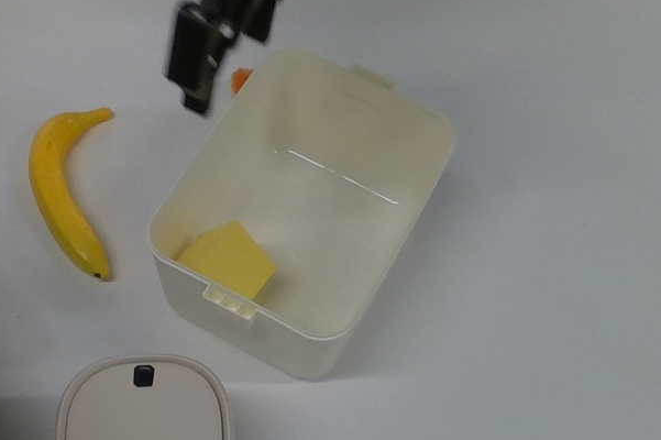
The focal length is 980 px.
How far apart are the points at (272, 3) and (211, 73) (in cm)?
10.1
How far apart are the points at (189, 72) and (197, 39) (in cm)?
2.9
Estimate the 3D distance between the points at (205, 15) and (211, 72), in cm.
5.4
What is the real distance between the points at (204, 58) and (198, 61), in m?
0.004
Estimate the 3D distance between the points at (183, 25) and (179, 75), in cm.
3.7
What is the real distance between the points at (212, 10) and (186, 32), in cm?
2.7
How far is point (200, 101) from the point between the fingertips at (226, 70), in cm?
5.5
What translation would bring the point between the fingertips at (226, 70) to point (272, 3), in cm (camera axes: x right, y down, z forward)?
3.4, -4.8, -0.6
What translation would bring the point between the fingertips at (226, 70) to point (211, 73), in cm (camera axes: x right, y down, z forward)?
-0.8, 1.8, -6.9
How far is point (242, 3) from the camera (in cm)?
64.2
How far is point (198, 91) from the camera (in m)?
0.673
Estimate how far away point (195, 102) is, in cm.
68.3
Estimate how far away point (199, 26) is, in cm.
61.2
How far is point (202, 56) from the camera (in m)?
0.626
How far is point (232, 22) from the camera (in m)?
0.646
